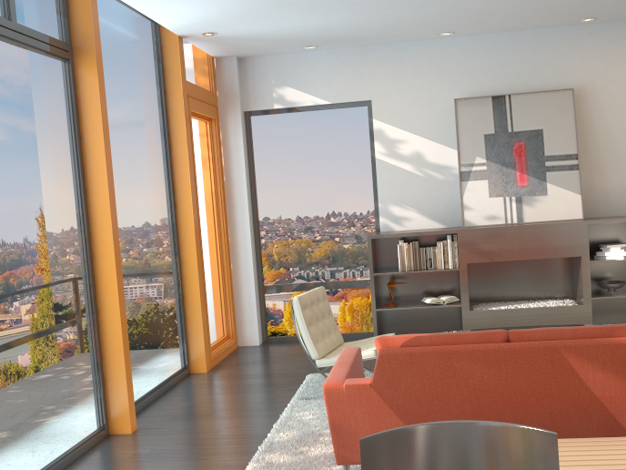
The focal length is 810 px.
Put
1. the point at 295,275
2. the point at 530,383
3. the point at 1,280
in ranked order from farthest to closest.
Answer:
1. the point at 295,275
2. the point at 1,280
3. the point at 530,383

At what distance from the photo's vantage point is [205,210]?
8.35 m

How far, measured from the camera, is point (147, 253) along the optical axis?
6.85 metres

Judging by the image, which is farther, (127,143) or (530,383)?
(127,143)

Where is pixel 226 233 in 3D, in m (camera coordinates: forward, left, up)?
(8.72, 0.94, 0.01)

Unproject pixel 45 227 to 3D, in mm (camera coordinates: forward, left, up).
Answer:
(5090, 1676, 47)

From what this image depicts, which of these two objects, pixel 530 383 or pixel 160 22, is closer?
pixel 530 383

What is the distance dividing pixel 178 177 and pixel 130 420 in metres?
2.63

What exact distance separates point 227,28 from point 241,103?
1.55 meters

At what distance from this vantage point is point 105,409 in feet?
18.6

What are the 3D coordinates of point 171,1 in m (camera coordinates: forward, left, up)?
(6.27, 1.08, 1.79)

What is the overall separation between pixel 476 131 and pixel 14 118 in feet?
16.3

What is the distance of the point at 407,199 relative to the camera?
8.71m

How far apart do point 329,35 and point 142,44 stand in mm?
1907

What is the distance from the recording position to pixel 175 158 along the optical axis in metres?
7.56

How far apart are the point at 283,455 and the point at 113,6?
3.82 m

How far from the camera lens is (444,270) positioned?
801cm

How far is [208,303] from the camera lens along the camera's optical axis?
8238 mm

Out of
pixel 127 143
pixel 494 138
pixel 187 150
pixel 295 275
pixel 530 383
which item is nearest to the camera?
pixel 530 383

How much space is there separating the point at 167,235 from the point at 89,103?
6.63 ft

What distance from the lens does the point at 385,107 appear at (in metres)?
8.69

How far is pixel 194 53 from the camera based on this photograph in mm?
8366

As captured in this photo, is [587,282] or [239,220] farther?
[239,220]
